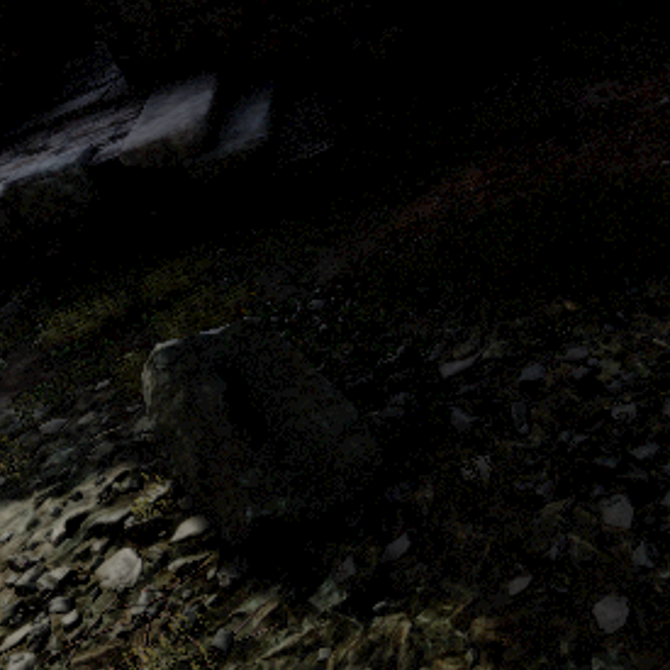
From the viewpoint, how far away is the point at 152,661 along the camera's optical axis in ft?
11.5

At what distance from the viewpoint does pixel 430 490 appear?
12.0 feet

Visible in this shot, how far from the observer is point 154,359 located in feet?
12.3

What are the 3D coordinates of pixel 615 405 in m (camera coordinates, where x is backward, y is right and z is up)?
(-3.61, 1.38, -0.34)

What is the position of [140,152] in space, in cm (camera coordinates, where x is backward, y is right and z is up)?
(-796, -174, 178)

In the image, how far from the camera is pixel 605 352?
4008 millimetres

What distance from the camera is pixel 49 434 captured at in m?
5.65

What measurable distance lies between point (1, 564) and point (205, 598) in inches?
55.2

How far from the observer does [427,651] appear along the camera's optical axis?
9.65ft

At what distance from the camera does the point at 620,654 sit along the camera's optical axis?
259 centimetres

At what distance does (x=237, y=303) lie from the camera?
6265 millimetres

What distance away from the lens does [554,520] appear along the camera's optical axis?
3.20 m

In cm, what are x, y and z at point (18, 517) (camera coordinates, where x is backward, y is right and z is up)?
(-489, -163, -97)
